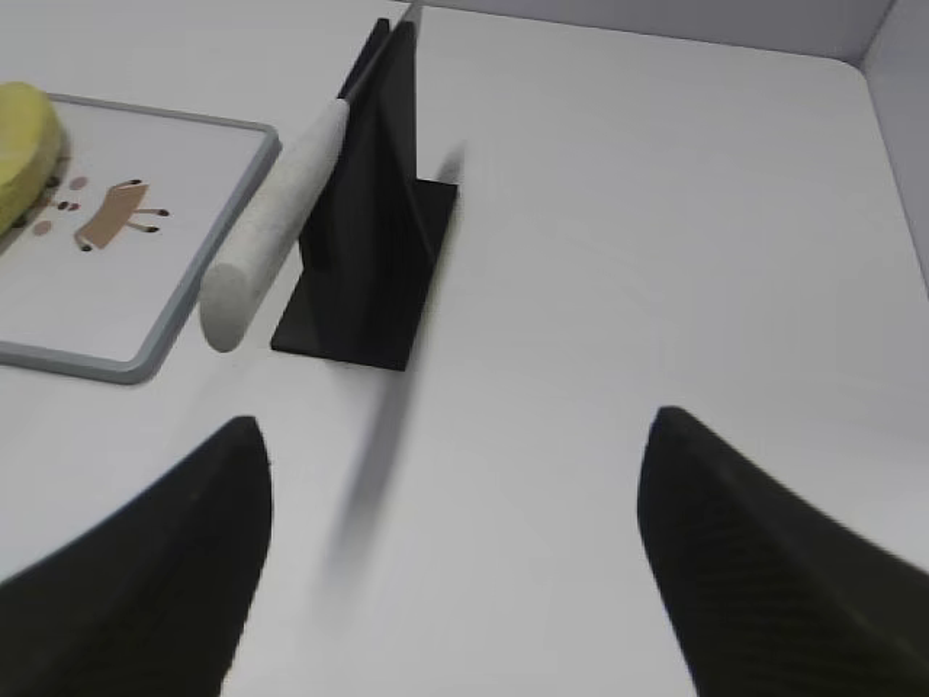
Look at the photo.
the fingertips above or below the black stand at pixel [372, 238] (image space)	below
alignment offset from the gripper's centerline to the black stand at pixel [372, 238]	1.7 inches left, then 1.9 inches down
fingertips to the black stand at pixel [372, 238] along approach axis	11.1 inches
